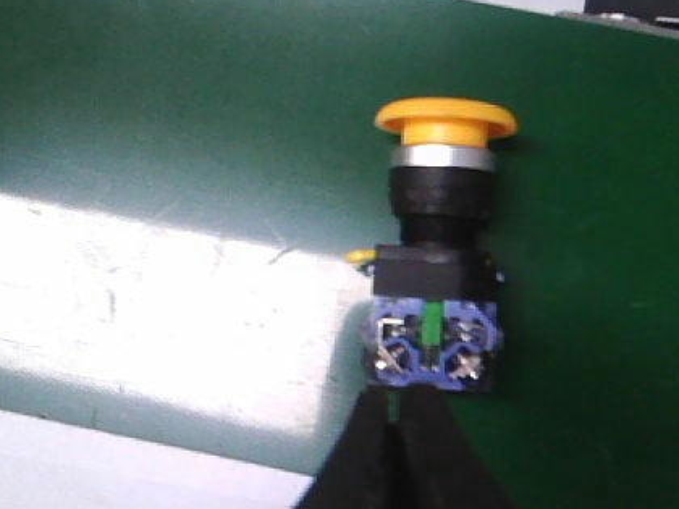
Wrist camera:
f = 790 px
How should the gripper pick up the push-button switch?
Grip it gently around its black body, keeping clear of the exposed screw terminals.
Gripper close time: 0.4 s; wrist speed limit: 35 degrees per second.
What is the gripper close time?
0.4 s
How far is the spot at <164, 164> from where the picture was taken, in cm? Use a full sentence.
Relative to the camera, the spot at <164, 164> sits at a depth of 24.2 centimetres.
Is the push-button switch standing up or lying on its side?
Lying on its side
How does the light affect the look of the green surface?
A bright white glare washes out a large patch on the left side of it.
